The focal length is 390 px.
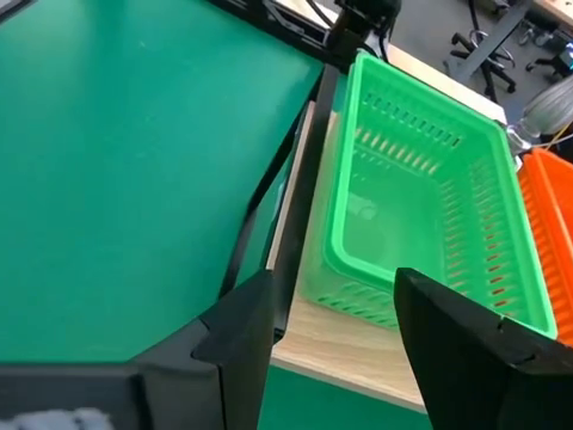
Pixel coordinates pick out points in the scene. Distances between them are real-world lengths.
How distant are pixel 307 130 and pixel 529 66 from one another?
13.535ft

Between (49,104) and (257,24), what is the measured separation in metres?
0.34

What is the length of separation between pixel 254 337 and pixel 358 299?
0.341ft

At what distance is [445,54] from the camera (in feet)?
9.87

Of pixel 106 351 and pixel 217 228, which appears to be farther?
pixel 217 228

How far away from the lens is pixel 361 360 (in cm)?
19.0

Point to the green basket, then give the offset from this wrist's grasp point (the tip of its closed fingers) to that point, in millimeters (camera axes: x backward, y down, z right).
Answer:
[426, 204], offset (-161, -26, 85)

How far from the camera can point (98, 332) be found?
0.29 m

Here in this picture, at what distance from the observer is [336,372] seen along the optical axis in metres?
0.18

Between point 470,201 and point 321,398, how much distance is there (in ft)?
0.66

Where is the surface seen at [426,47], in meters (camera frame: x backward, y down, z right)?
(-2.940, -1.288, 1.077)

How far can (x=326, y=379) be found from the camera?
0.18 meters

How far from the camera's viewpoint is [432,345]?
81 mm

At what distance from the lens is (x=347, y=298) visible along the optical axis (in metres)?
0.17

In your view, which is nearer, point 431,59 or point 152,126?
point 152,126

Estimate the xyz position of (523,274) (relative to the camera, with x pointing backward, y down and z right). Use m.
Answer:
(-0.187, 0.029, 0.117)

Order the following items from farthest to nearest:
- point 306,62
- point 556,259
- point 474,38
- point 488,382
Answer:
point 474,38
point 306,62
point 556,259
point 488,382

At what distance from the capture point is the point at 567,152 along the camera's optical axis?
263.7 centimetres
